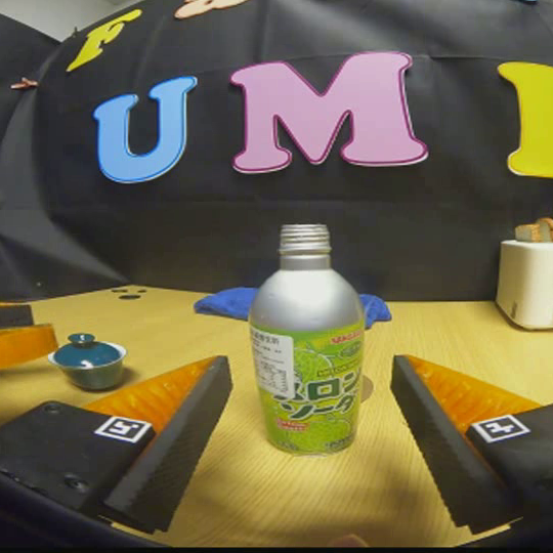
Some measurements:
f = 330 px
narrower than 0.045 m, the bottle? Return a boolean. False
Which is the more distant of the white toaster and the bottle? The white toaster
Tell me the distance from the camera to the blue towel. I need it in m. Approx. 0.614 m
